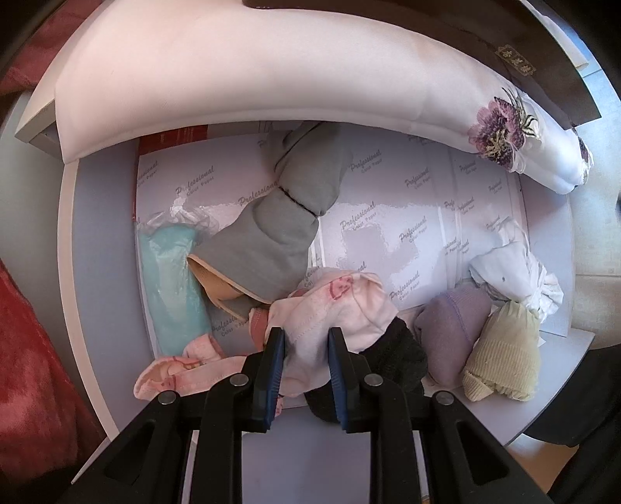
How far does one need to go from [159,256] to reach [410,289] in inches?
8.13

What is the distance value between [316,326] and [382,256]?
0.326ft

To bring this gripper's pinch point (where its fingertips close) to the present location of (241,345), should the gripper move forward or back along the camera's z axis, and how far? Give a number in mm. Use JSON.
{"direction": "forward", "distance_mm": 52}

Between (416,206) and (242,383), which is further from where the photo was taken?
(416,206)

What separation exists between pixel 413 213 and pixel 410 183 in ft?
0.093

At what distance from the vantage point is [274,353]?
3.92 inches

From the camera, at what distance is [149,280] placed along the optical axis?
5.96 inches

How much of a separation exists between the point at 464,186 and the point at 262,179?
8.25 inches

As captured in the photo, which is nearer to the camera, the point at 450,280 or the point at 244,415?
the point at 244,415

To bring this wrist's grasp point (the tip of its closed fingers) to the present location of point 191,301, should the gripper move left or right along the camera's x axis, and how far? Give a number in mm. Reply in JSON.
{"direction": "left", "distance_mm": 86}

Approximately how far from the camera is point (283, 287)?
0.171 metres

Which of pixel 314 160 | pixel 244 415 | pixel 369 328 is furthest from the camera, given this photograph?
pixel 314 160

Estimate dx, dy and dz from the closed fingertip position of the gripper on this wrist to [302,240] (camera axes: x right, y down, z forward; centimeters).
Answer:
(-0.5, -4.8, 4.5)

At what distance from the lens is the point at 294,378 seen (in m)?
0.126

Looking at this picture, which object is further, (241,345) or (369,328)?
(241,345)

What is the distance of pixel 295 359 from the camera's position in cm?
12.0

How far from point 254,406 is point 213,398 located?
1.4 cm

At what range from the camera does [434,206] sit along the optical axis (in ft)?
0.671

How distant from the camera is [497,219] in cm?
22.5

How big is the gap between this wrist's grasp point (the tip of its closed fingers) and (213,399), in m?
0.074

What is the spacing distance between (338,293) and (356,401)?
63 millimetres

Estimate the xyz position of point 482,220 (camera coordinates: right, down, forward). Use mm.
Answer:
(197, -44, 219)

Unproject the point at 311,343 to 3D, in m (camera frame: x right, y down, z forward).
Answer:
(0.001, 0.044, 0.119)

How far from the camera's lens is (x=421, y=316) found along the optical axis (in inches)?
7.79

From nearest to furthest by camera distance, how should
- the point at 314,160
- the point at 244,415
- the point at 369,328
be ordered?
the point at 244,415 < the point at 369,328 < the point at 314,160

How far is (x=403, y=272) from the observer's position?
0.197m

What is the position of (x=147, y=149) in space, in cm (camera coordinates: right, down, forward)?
(-14.5, -9.9, 16.2)
